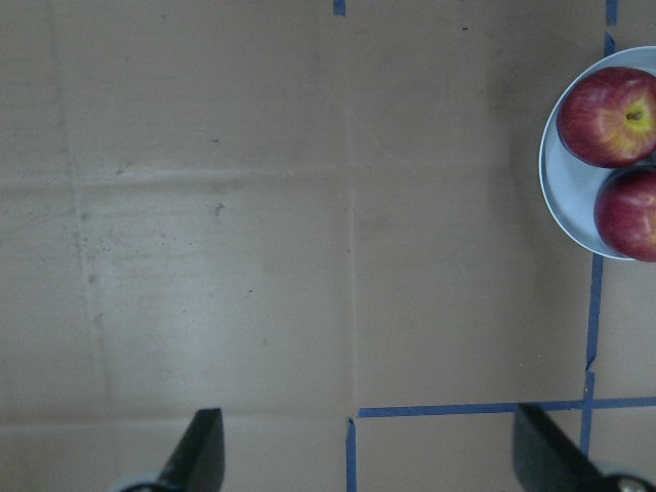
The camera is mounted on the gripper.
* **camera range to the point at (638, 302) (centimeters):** 45.2
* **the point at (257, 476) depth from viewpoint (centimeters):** 48.0
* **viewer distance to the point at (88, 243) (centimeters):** 43.5
